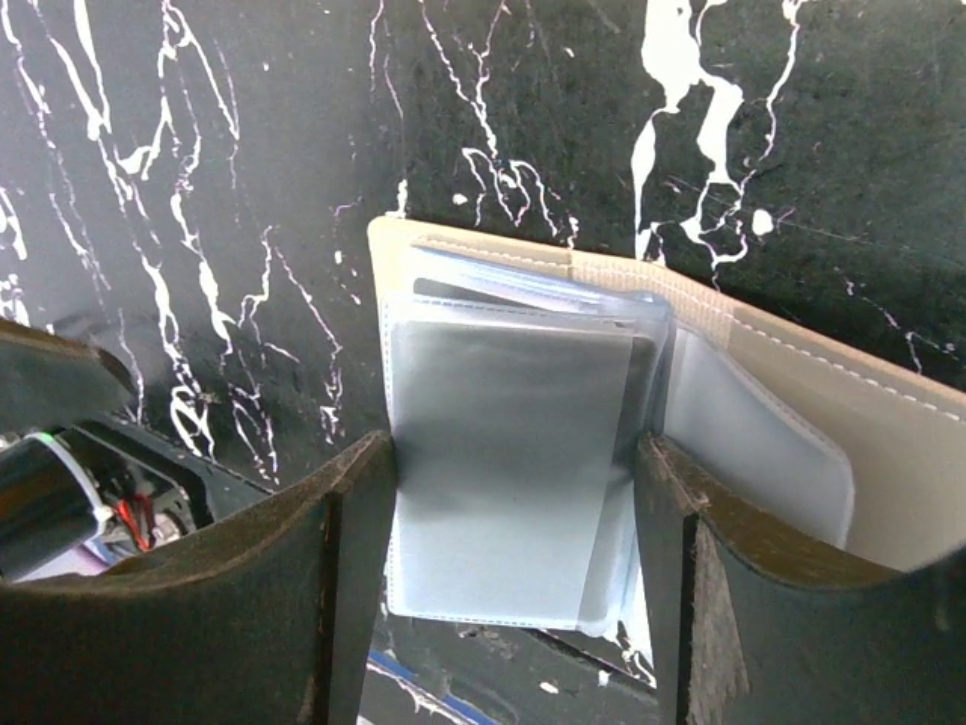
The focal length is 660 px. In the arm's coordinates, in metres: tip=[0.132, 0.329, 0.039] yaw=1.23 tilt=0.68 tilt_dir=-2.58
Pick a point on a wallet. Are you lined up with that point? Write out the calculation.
Wallet: pixel (563, 351)
Going straight down, the gripper lands at: (514, 446)
Gap right in the image ~ 0.011 m
Gap up in the image ~ 0.026 m
Image right, in the arm's axes = (cos(yaw), sin(yaw)) = (cos(1.23), sin(1.23)) = (0.334, 0.942)
Image up, in the arm's axes = (-sin(yaw), cos(yaw)) = (-0.942, 0.334)
Move = gap right * image right + gap up * image up = 0.011 * (0.334, 0.942) + 0.026 * (-0.942, 0.334) = (-0.021, 0.019) m
Goal = tip + move = (0.132, 0.329) + (-0.021, 0.019) = (0.111, 0.348) m
Distance to move = sqrt((-0.021)**2 + 0.019**2) = 0.028 m
Lined up (within 0.02 m)? 0.028 >= 0.02, so no
